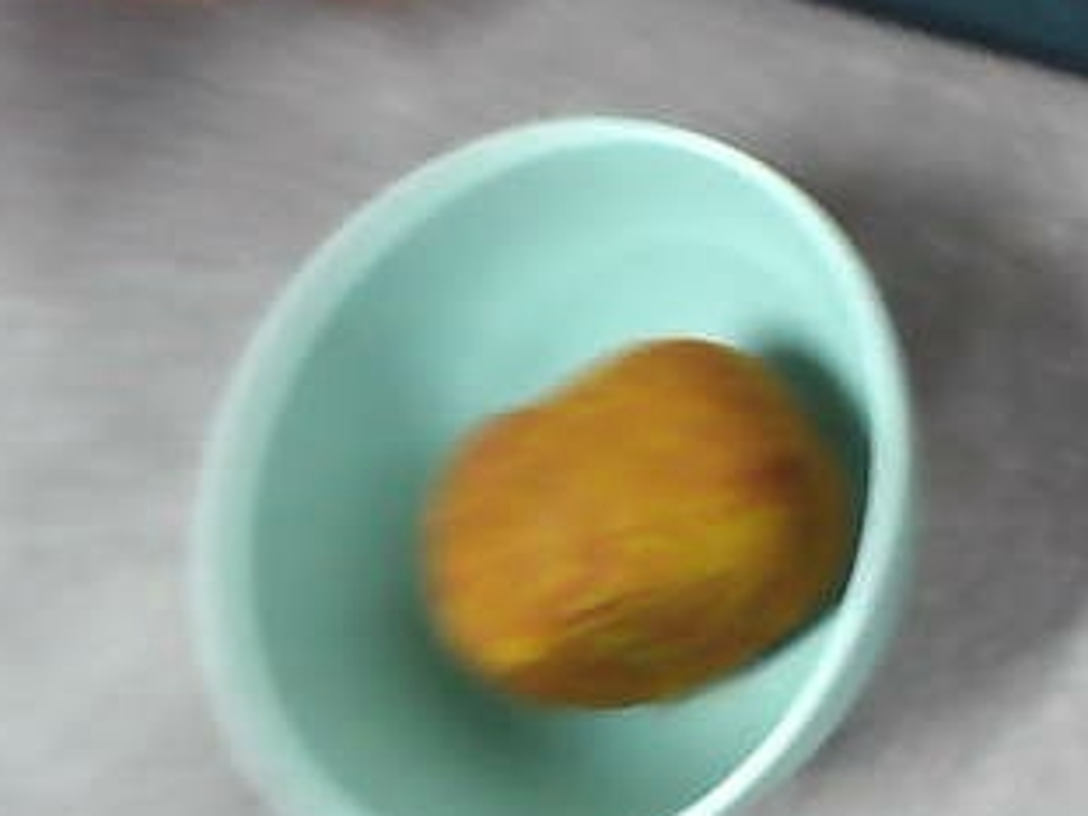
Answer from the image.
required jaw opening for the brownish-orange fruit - 7.0 centimetres
